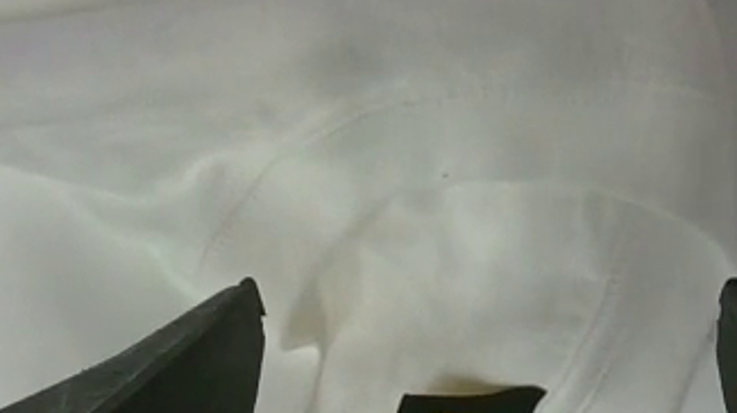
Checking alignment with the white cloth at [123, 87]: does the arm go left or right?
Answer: left
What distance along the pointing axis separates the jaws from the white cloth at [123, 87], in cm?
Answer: 5.9 cm
